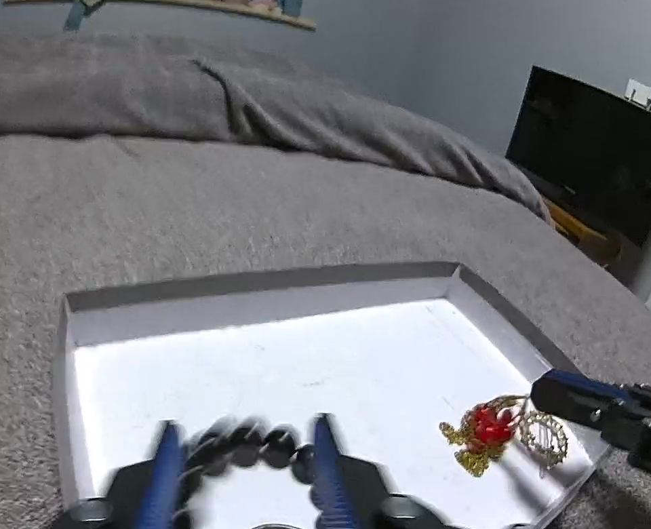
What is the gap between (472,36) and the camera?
1970mm

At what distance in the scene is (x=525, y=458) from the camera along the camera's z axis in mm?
210

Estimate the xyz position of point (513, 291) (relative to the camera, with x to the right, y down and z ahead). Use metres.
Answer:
(0.204, 0.022, 0.419)

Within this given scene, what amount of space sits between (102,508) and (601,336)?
0.497 meters

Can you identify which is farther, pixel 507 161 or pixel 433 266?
pixel 507 161

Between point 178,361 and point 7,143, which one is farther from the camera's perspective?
point 7,143

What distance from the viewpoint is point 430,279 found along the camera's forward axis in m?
0.323

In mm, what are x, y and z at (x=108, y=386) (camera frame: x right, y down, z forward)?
(-105, 58, 178)

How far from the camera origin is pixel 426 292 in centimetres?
32.9

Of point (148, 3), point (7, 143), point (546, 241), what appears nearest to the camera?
point (7, 143)

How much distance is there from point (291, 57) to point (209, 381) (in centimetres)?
228.4

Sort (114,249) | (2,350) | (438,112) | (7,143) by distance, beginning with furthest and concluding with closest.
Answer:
(438,112) > (7,143) > (114,249) > (2,350)

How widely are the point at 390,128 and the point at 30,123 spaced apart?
0.597 metres

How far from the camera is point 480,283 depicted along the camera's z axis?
0.322m

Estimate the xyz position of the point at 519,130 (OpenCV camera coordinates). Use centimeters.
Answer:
(82.3, -57.4, 155.3)

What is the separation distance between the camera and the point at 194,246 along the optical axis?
12.57 inches

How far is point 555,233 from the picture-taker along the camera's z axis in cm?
76.3

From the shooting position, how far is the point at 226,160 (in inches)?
21.17

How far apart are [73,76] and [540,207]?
0.977 metres

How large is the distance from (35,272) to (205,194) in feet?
0.688

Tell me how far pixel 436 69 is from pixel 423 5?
46.3 cm

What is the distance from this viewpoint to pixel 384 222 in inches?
18.92

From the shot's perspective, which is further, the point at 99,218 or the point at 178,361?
the point at 99,218
